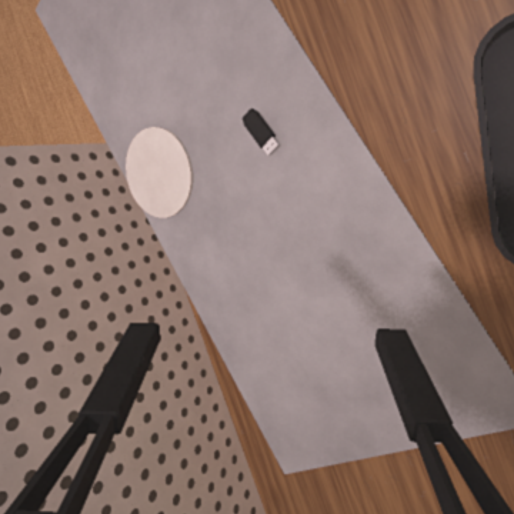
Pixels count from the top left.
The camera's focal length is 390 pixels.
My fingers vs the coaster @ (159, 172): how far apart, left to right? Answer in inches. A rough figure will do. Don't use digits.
left: five inches
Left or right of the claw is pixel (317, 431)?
right
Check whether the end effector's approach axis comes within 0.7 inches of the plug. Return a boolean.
false
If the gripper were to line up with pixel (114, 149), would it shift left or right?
left
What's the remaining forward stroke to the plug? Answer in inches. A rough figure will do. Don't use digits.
ten inches
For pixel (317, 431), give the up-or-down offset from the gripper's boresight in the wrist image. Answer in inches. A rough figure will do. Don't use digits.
down: ten inches
